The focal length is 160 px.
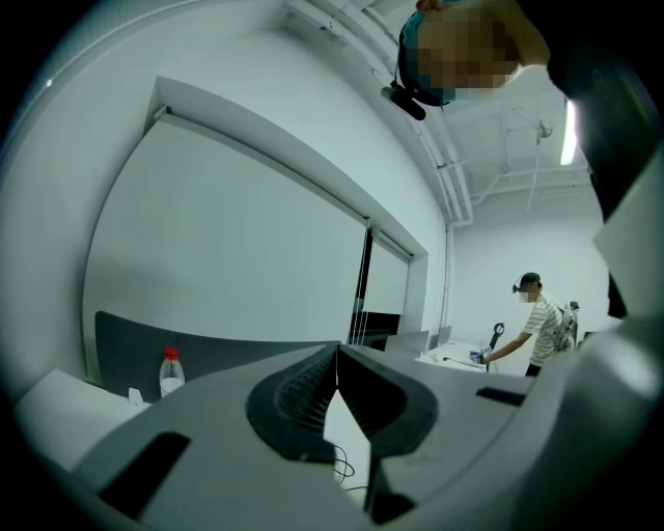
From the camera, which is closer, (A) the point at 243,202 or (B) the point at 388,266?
(A) the point at 243,202

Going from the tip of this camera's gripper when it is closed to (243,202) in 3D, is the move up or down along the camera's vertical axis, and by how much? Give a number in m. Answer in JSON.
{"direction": "up", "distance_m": 0.294}

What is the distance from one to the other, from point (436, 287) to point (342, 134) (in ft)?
6.135

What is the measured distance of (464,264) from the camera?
2.066 metres

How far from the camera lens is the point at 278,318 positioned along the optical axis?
61.9 centimetres

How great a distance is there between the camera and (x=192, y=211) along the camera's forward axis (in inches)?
16.48

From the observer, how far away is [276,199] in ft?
2.036

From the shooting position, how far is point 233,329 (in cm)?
50.1

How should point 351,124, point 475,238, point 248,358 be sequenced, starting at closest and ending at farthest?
point 248,358, point 351,124, point 475,238

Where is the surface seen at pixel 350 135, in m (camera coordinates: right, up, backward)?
(0.096, 0.727, -0.726)

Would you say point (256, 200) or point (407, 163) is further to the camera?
point (407, 163)

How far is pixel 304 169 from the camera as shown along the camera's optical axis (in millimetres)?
677

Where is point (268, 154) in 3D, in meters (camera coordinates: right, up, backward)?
(-0.292, 0.503, -0.592)

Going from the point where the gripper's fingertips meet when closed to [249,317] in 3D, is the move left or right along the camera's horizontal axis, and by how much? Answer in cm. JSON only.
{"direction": "left", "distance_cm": 32.8}

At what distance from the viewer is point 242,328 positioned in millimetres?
522

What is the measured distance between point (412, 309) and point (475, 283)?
1.499 m

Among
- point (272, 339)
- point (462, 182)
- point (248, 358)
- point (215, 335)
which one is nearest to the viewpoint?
point (248, 358)

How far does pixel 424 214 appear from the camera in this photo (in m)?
1.428

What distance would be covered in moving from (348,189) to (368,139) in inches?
17.45

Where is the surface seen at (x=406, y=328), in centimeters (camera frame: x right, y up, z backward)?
(70.9, -61.5, -137.5)

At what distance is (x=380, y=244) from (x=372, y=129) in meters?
0.867

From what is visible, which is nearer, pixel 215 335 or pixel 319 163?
pixel 215 335

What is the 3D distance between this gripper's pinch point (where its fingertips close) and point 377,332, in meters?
1.323

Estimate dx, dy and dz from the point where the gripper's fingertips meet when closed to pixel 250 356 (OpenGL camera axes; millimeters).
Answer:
(-243, -208, -270)

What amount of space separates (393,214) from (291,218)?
672 mm

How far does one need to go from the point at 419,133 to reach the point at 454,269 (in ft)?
6.685

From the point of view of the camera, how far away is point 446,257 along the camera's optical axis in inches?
83.54
